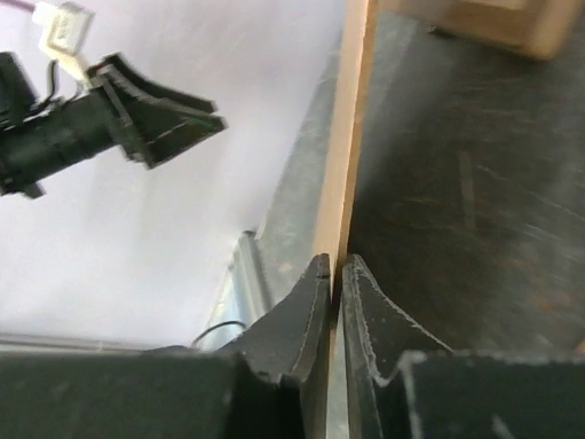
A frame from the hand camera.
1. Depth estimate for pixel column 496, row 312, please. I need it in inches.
about 12.1 in
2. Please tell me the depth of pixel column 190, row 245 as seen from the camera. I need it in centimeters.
about 86.1 cm
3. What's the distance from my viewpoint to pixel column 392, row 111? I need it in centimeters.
about 47.4 cm
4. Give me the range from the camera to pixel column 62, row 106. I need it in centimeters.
about 49.8 cm
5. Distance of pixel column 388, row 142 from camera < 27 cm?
no
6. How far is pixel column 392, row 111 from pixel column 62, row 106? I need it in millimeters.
about 320 mm
